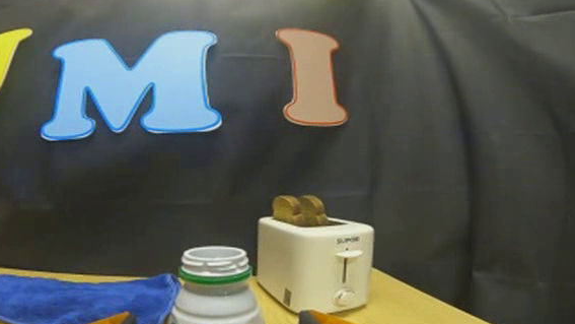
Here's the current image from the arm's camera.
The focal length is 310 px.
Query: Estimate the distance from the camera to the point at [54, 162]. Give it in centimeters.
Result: Around 48.4cm.
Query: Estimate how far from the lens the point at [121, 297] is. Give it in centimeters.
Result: Around 32.8cm.
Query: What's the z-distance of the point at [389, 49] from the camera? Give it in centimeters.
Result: Around 73.0cm.
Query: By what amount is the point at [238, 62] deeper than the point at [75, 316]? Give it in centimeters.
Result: Around 33.7cm.
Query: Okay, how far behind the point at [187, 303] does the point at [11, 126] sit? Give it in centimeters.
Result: Around 31.1cm.
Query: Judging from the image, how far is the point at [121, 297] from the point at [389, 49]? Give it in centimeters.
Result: Around 86.2cm.
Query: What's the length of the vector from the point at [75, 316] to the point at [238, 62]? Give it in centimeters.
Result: Around 58.8cm.
